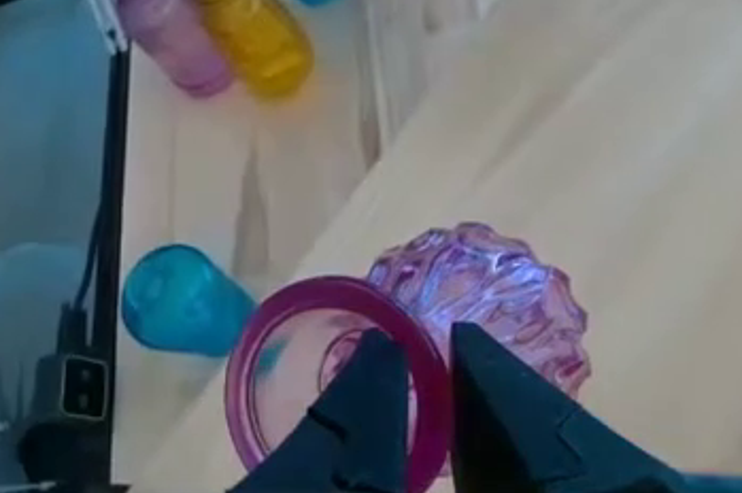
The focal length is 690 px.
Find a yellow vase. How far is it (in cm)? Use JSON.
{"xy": [256, 32], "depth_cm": 50.8}
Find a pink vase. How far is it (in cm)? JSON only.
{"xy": [464, 273], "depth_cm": 13.6}
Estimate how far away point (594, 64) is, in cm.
32.7
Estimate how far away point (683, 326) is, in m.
0.28
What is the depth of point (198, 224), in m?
0.55
